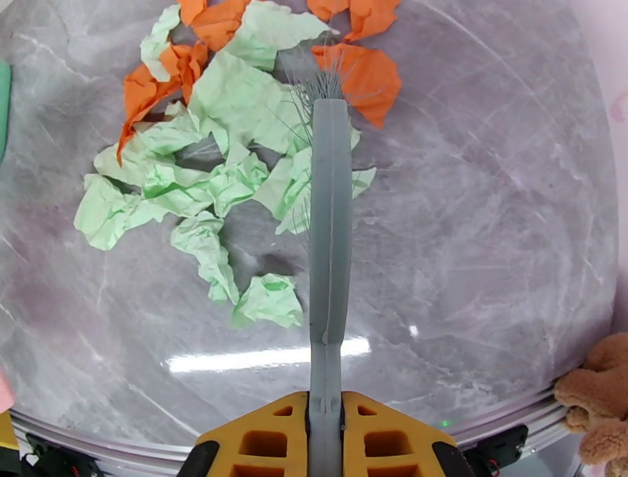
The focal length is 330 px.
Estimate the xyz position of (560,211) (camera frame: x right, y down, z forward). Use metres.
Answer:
(0.246, -0.029, 0.272)

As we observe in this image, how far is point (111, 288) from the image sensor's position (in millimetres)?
270

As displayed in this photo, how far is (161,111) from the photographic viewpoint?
9.91 inches

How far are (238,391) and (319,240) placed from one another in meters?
0.268

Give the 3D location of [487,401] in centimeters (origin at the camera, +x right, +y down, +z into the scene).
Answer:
(18.2, 17.8, 29.7)

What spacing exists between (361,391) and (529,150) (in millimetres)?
283

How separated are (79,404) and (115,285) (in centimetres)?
20.2

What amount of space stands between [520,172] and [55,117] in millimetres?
485

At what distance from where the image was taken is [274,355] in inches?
11.08

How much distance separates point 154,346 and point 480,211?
0.329 meters

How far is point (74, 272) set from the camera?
26.7 cm

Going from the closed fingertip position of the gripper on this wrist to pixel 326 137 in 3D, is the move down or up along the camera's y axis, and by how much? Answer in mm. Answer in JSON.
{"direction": "up", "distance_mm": 73}

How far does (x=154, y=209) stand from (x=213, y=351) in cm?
13.8

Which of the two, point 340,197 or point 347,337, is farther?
point 347,337

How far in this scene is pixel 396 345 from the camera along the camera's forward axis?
0.283 metres

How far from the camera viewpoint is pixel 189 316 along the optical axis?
0.275 meters

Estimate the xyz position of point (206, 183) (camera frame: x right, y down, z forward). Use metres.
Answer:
(-0.095, -0.046, 0.260)

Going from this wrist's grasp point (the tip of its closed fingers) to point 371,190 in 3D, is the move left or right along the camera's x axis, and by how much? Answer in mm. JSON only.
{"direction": "right", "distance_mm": 38}

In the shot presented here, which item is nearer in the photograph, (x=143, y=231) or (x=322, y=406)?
(x=322, y=406)

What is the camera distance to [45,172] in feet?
0.827

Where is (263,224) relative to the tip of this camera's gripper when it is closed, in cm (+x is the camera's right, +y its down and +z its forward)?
(-5.0, -6.1, 17.7)

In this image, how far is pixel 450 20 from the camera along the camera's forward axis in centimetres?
24.6

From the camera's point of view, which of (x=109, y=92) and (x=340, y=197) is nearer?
(x=340, y=197)

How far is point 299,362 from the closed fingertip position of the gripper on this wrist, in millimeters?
203

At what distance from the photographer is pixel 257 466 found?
0.188 ft
